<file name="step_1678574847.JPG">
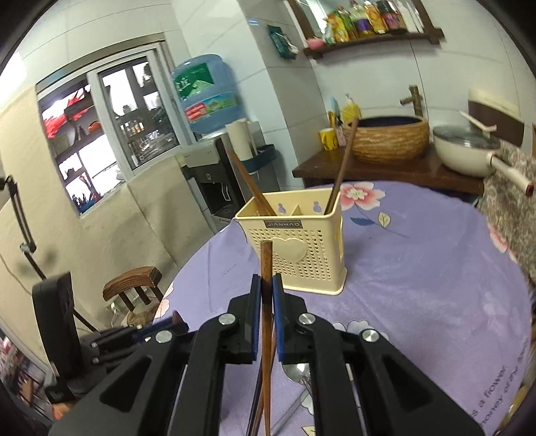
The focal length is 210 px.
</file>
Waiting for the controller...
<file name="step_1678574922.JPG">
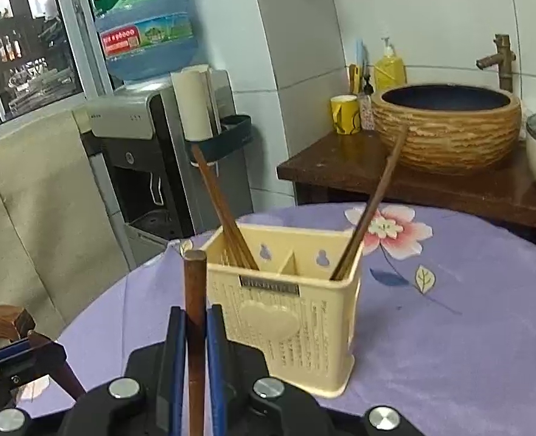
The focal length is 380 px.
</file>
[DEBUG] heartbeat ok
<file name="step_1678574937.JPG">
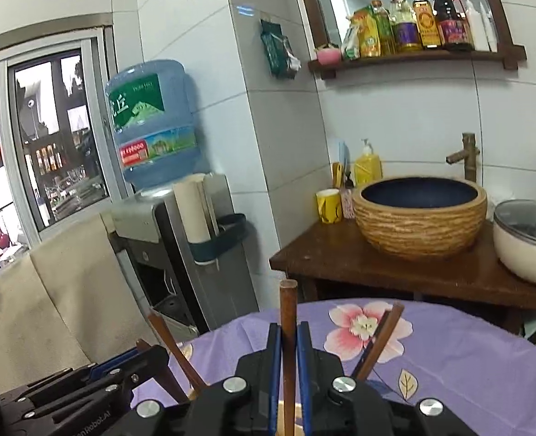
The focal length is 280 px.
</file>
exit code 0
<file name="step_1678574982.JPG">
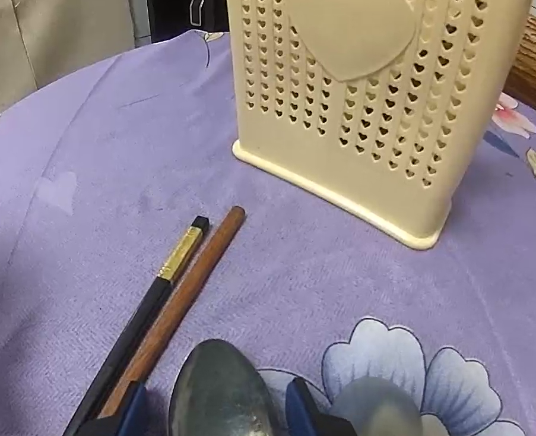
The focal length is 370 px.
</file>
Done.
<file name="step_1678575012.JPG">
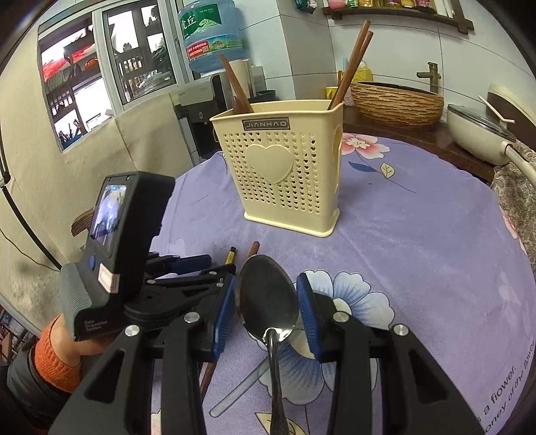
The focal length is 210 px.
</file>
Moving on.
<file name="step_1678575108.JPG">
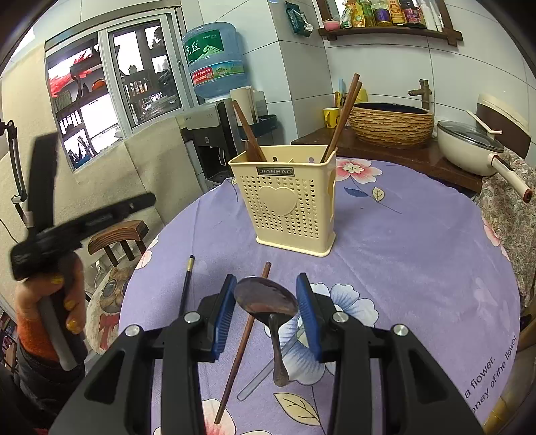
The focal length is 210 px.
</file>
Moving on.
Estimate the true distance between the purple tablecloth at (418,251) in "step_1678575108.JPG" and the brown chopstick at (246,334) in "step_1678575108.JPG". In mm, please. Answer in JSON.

{"value_mm": 287}

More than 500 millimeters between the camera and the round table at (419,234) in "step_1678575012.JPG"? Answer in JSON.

{"value": false}

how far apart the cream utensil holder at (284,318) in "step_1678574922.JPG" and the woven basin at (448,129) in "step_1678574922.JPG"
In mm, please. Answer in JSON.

{"value_mm": 564}

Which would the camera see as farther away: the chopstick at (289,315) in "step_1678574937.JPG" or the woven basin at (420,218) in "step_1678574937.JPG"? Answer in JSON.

{"value": "woven basin"}

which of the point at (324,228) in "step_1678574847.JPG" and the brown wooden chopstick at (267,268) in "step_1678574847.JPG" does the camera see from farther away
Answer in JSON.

{"value": "point at (324,228) in \"step_1678574847.JPG\""}

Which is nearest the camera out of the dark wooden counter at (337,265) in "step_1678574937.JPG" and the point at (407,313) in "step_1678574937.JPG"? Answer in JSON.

{"value": "point at (407,313) in \"step_1678574937.JPG\""}

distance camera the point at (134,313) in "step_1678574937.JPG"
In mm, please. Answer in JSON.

{"value_mm": 976}

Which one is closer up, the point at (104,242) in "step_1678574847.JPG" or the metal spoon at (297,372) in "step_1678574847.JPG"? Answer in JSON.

{"value": "metal spoon at (297,372) in \"step_1678574847.JPG\""}

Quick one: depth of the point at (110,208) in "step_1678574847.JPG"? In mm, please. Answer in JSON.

{"value_mm": 779}

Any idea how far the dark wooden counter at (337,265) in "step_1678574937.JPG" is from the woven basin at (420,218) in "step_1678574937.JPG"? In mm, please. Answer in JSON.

{"value_mm": 251}

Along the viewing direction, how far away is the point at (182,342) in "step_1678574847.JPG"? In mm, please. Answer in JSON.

{"value_mm": 68}

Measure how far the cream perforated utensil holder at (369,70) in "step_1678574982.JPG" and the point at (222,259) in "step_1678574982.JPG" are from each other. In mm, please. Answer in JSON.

{"value_mm": 107}

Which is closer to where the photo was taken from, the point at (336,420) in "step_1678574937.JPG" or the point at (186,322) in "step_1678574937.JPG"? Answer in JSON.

{"value": "point at (336,420) in \"step_1678574937.JPG\""}

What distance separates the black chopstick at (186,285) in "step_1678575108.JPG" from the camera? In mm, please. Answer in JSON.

{"value_mm": 320}

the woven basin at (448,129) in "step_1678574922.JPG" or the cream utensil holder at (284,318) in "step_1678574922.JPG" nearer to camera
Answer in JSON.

{"value": "cream utensil holder"}

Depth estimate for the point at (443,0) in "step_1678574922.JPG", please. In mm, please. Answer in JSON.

{"value_mm": 872}

